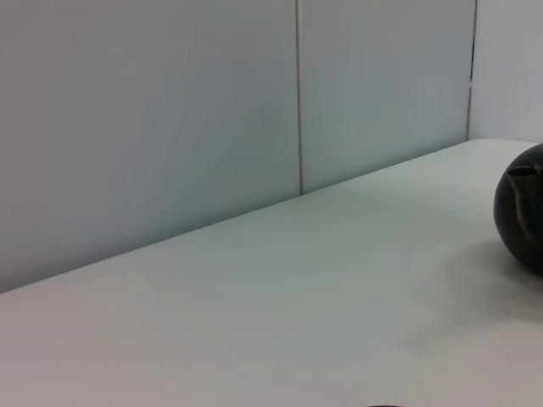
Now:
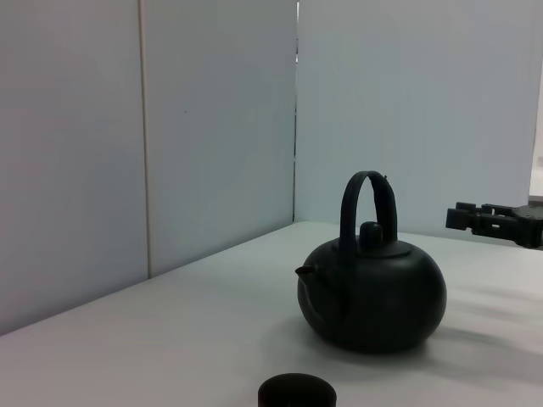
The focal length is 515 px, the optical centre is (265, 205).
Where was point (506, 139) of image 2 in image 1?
out of view
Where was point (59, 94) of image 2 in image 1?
out of view
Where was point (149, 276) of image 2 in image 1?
[302, 193]
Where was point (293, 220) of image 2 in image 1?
[468, 138]
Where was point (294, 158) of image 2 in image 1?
[474, 62]
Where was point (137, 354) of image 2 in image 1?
[291, 271]
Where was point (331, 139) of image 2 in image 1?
[525, 33]
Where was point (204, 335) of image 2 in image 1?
[368, 256]
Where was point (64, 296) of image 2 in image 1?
[214, 207]
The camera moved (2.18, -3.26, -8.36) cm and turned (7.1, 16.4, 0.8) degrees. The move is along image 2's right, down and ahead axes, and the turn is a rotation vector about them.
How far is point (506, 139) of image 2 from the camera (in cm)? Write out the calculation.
Match in image 1: out of view, so can't triangulate
Estimated depth: about 80.2 cm
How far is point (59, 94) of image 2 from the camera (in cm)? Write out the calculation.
Match in image 1: out of view, so can't triangulate
Estimated depth: about 52.1 cm
